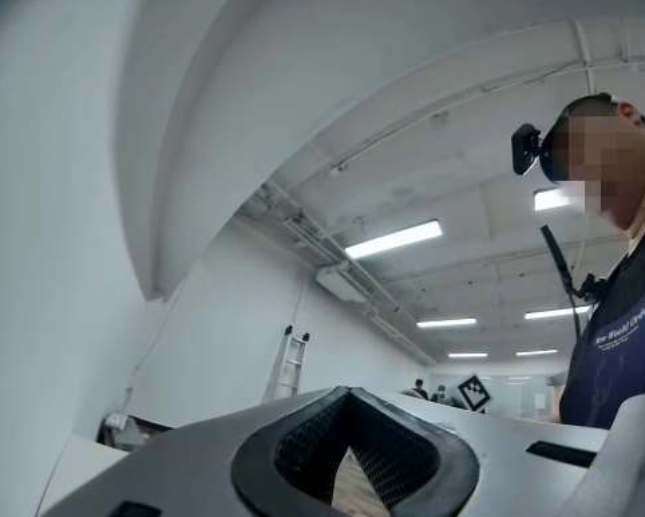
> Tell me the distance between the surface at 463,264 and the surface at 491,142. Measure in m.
2.31
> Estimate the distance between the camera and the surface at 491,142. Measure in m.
1.57
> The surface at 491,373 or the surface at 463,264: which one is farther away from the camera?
surface at 491,373
